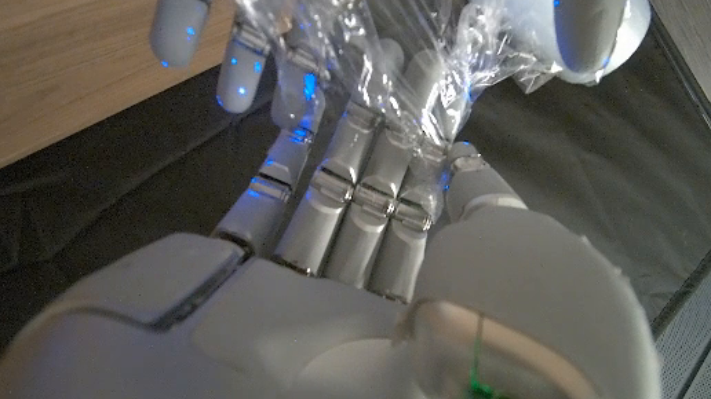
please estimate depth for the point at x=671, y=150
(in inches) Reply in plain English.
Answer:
26.3 inches, roughly.
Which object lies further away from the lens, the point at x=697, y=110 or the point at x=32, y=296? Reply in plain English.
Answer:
It would be the point at x=697, y=110.
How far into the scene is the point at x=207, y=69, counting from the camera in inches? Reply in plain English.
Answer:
About 17.6 inches from the camera.
